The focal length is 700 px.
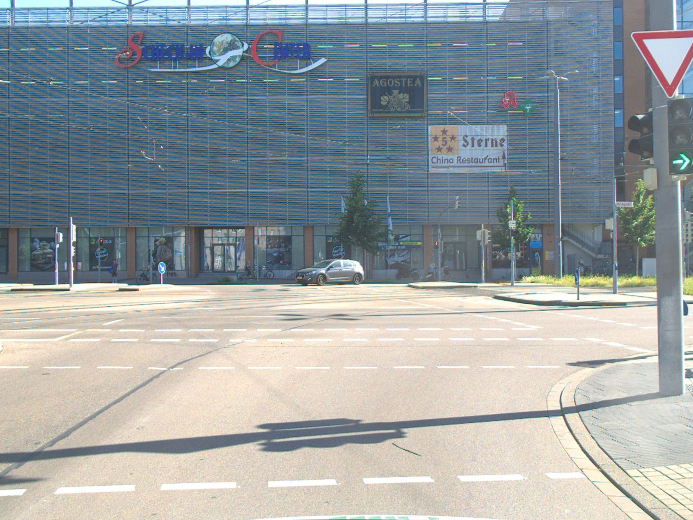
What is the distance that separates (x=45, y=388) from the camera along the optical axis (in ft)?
26.7

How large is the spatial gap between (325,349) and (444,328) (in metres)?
4.08

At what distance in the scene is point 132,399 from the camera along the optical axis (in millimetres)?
7634

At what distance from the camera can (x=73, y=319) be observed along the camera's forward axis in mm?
17145

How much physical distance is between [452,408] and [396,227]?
183 feet

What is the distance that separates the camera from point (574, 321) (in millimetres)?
17113

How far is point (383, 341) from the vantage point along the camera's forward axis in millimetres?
12865

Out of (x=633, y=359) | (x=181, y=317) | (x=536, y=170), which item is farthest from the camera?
(x=536, y=170)

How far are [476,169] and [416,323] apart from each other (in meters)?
48.0

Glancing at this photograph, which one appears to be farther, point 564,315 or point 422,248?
point 422,248

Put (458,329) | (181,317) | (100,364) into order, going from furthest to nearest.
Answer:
(181,317)
(458,329)
(100,364)

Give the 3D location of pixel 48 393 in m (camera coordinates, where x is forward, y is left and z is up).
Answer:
(7.84, 3.34, -1.42)

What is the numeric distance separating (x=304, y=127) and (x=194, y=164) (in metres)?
10.3

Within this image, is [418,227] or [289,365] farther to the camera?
[418,227]

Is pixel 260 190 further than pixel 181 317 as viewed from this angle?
Yes

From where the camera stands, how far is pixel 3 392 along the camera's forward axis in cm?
788

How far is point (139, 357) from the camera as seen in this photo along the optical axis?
35.0ft

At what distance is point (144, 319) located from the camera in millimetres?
16822

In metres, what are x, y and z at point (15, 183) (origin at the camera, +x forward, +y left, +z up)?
(63.09, 29.85, 6.54)

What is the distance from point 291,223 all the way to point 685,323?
48184mm

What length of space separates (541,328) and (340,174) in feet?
158

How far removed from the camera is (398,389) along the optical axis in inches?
335

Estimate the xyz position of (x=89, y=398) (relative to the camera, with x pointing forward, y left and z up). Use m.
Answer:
(7.66, 2.80, -1.45)
